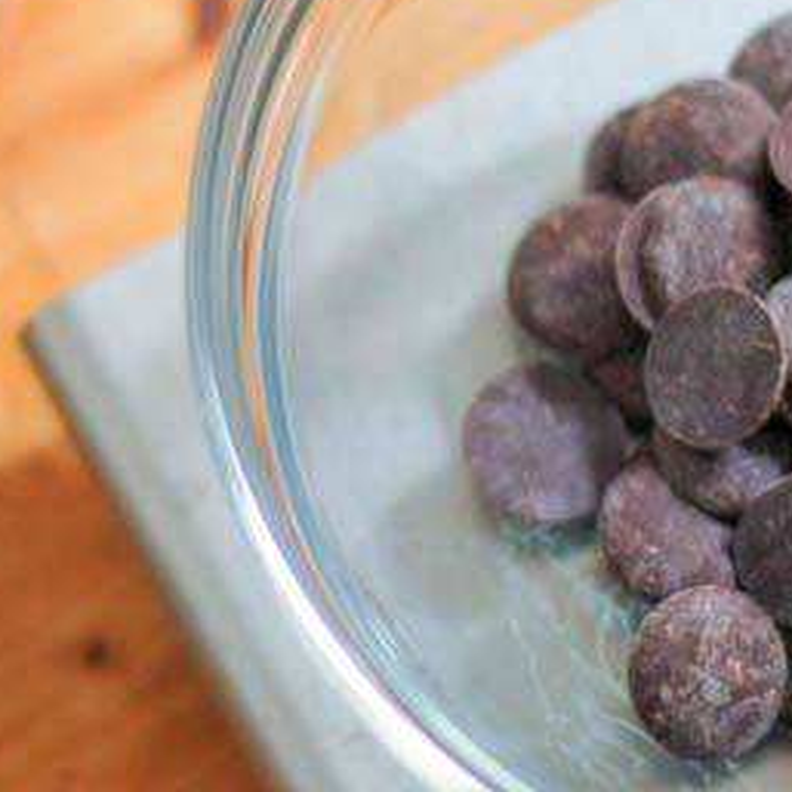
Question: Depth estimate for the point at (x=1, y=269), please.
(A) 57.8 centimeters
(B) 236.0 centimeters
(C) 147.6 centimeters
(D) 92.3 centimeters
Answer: A

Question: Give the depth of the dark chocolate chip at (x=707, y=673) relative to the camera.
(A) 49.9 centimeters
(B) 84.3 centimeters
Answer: A

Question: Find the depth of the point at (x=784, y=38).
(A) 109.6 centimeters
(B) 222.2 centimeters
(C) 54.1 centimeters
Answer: C

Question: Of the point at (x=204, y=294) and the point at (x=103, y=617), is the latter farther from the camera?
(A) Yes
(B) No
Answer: A

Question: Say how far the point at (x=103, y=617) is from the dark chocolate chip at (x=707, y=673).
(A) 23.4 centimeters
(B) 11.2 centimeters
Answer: B

